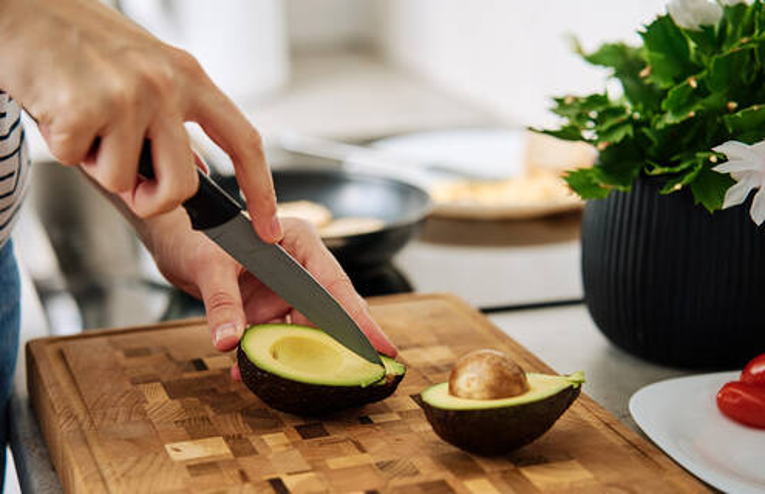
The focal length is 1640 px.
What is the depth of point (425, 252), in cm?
145.9
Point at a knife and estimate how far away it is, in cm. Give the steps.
Location: (268, 261)
Edge pixels: (141, 150), (382, 363)
Span in pixels = sqrt((382 - 141)^2 + (363 - 150)^2) = 322 px
Real span: about 20.7 cm
Depth = focal length * real span / span in pixels = 1640 * 20.7 / 322 = 105.4 cm
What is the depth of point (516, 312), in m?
1.31
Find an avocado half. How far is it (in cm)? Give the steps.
Location: (311, 371)
Edge pixels: (237, 355), (396, 386)
Span in pixels = sqrt((396 - 237)^2 + (386 - 355)^2) = 162 px
Real span: about 10.1 cm
Depth = focal length * real span / span in pixels = 1640 * 10.1 / 162 = 102.2 cm
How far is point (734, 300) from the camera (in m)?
1.11
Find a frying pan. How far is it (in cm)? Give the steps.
Location: (356, 204)
Edge pixels: (218, 179), (418, 229)
Span in pixels = sqrt((418 - 218)^2 + (229 - 179)^2) = 206 px
Real span: about 18.8 cm
Depth = focal length * real span / span in pixels = 1640 * 18.8 / 206 = 149.7 cm
